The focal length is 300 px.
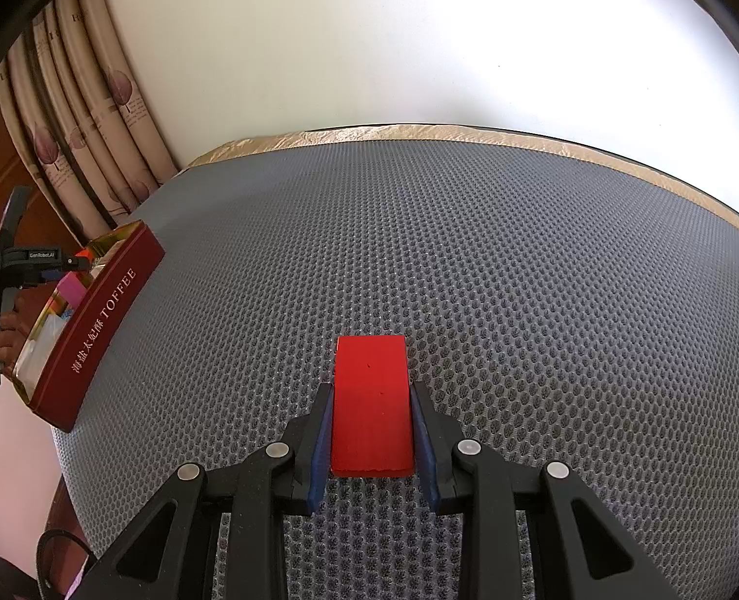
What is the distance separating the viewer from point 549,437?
10.4 cm

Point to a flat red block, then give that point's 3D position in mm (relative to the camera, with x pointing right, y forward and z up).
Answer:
(371, 403), at (1, 110, -39)

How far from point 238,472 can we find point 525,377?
0.124 metres

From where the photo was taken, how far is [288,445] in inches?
3.02

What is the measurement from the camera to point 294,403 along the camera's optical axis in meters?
0.140

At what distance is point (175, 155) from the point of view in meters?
0.618

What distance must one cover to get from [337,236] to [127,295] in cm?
23.3

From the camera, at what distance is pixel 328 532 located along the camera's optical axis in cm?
9.8

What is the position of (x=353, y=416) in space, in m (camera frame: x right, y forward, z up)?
(-0.006, 0.107, -0.043)

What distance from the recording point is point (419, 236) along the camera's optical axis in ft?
0.665

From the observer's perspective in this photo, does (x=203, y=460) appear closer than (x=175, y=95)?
Yes

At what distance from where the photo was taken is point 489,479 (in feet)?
0.193

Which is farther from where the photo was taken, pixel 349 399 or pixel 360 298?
pixel 360 298

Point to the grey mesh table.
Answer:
(519, 276)

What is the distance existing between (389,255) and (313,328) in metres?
0.068

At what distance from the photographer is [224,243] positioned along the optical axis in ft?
0.856

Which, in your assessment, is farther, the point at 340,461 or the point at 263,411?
the point at 263,411

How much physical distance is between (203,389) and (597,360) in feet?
0.717

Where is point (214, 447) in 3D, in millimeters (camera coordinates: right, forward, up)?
(-82, 130, -76)
